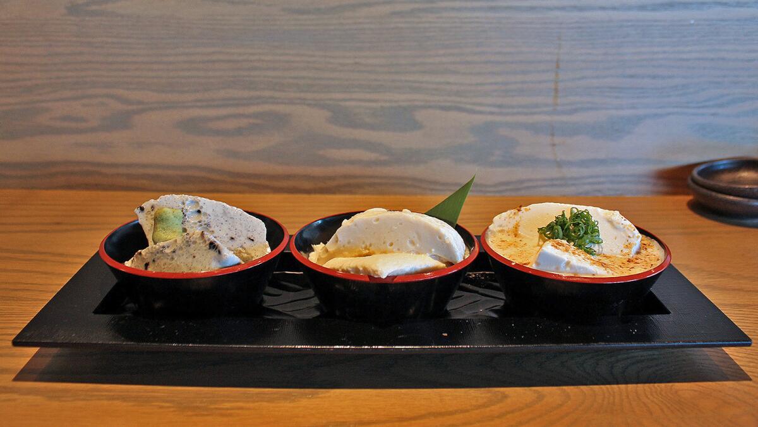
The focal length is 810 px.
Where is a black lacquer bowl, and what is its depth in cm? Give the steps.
Pixel: (571, 286)
Edge pixels: (499, 283), (649, 290)
Apparent size = sqrt((649 - 499)^2 + (290 - 283)^2) = 150 px
Real size: about 7.8 cm
Depth = focal length * real size / apparent size = 810 * 7.8 / 150 = 42.1 cm
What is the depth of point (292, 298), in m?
0.46
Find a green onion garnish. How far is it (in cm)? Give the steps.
Pixel: (573, 229)
Edge pixels: (537, 229), (599, 234)
Apparent size = sqrt((599 - 537)^2 + (234 - 229)^2) = 62 px
Real size: about 3.6 cm
Depth = focal length * real size / apparent size = 810 * 3.6 / 62 = 47.0 cm
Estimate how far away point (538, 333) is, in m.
0.41
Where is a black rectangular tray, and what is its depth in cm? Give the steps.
Pixel: (321, 332)
Edge pixels: (34, 321), (750, 343)
Apparent size = sqrt((750 - 34)^2 + (343 - 321)^2) = 716 px
Real size: about 36.9 cm
Depth = focal length * real size / apparent size = 810 * 36.9 / 716 = 41.7 cm
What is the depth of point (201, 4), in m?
0.63
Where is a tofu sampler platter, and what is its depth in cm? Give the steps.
Pixel: (379, 286)
Edge pixels: (66, 286), (745, 340)
Apparent size = sqrt((745 - 66)^2 + (340 - 286)^2) = 681 px
Real size: about 36.0 cm
Depth = focal length * real size / apparent size = 810 * 36.0 / 681 = 42.8 cm
